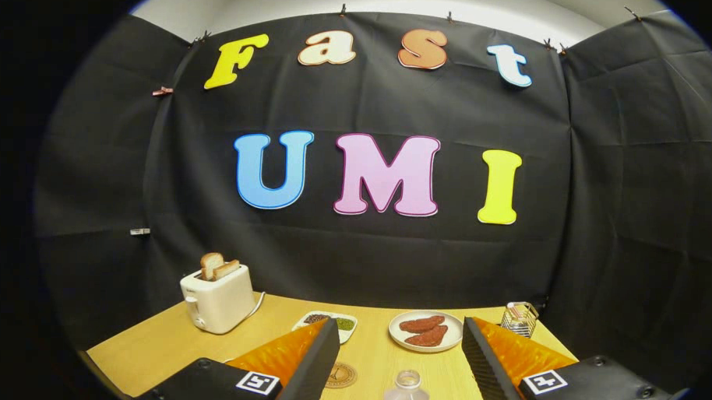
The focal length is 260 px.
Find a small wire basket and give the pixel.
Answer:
[519, 318]

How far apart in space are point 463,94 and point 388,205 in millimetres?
574

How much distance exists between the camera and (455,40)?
85.7 centimetres

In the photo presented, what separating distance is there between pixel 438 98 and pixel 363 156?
15.08 inches

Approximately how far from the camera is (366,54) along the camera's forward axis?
88.4 centimetres

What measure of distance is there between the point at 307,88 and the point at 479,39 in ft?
2.66

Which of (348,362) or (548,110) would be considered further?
(548,110)

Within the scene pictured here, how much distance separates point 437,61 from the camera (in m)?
0.87

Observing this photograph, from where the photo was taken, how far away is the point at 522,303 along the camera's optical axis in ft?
1.65

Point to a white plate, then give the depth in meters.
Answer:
[425,331], 0.551 meters

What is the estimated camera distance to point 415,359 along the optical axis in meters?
0.44

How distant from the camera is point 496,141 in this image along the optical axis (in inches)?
32.51

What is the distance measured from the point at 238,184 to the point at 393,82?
0.72m

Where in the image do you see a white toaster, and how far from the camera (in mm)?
(218, 299), 542 mm

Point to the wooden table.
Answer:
(159,351)

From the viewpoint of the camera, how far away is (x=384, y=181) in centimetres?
85.1

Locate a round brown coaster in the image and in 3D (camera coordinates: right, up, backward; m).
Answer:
[340, 374], at (-0.052, -0.394, -0.396)

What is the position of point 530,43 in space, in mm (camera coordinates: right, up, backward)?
(813, 966, -826)

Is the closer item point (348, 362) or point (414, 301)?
point (348, 362)

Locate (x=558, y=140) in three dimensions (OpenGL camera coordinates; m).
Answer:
(0.829, 0.316, -0.803)

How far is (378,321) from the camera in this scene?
2.109 feet

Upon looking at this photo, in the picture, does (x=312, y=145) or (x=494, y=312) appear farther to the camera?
(x=312, y=145)
